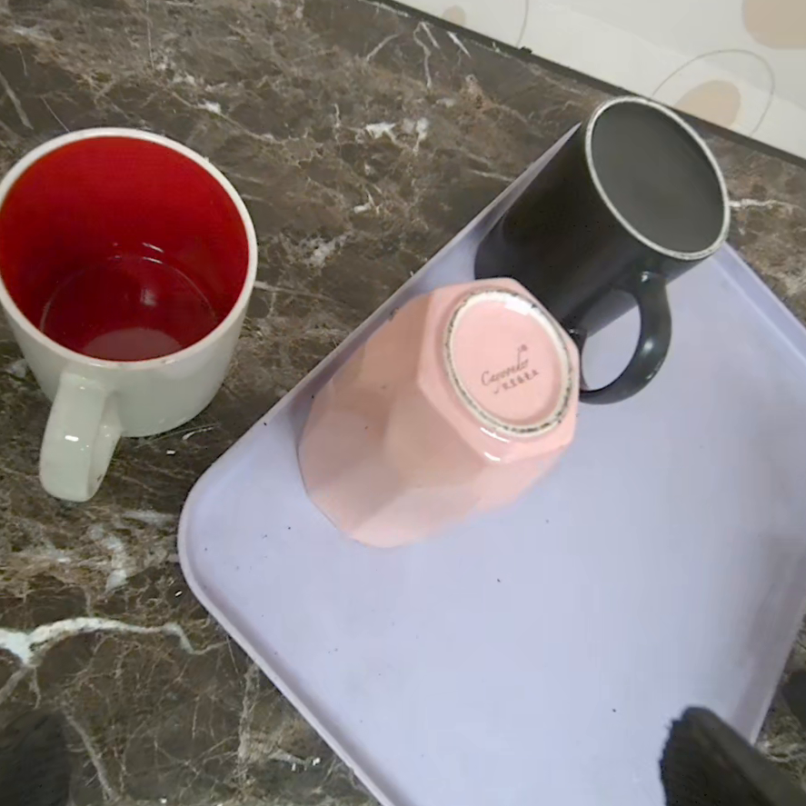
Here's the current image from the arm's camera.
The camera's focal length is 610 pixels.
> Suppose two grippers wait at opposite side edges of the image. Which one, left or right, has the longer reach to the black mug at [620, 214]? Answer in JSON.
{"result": "left"}
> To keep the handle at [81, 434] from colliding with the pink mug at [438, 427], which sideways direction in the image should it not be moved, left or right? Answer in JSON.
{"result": "right"}
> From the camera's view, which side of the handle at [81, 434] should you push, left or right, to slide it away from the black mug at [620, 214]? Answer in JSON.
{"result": "right"}
